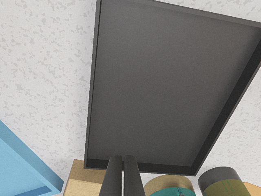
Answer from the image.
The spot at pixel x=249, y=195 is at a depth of 174 mm.
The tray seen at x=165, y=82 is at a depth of 135 mm.
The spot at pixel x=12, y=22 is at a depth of 111 mm.
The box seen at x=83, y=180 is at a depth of 162 mm.
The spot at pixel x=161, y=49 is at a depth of 122 mm.
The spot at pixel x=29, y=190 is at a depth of 196 mm.
